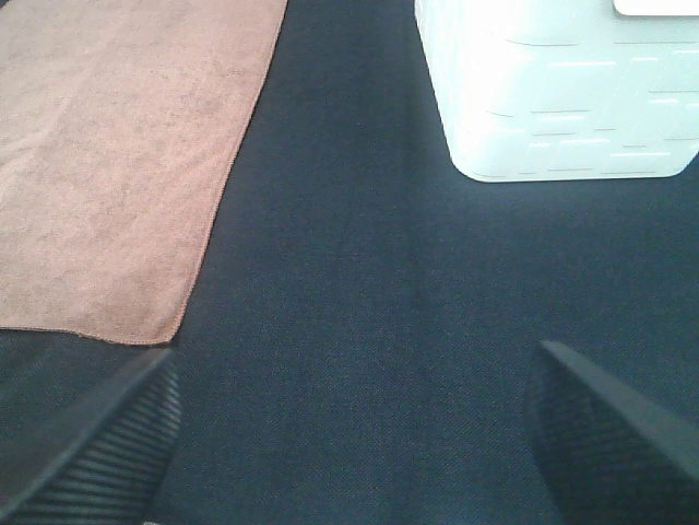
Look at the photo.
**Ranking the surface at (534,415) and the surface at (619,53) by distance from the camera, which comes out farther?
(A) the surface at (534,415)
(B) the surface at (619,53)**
B

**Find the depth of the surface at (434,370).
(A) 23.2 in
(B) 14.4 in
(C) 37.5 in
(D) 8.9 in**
B

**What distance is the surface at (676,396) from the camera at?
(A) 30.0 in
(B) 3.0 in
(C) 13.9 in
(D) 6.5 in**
C

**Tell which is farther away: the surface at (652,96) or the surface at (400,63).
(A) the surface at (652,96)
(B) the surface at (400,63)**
B

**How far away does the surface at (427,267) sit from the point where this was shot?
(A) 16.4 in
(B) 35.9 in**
A

